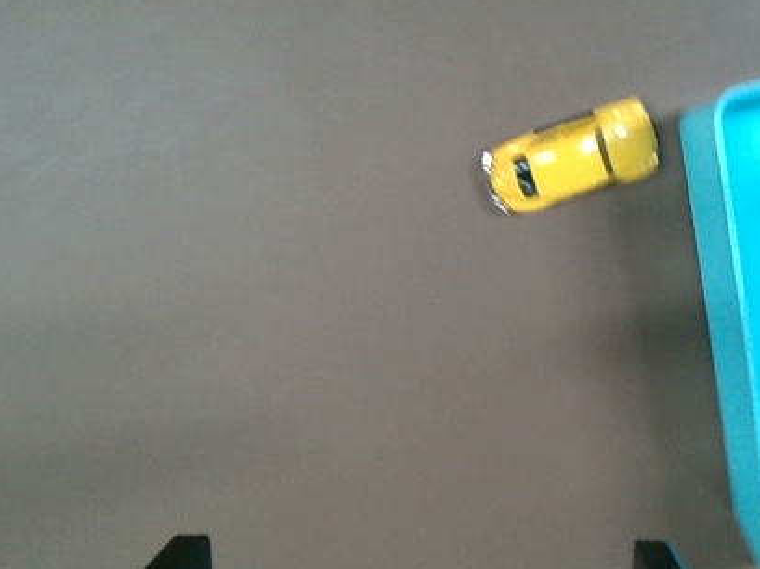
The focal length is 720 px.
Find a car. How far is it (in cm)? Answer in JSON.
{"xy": [567, 157], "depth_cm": 43.2}
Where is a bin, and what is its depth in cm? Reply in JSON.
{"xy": [733, 326], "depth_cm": 42.1}
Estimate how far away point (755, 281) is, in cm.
48.4
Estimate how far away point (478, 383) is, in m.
0.50
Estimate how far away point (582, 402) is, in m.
0.50
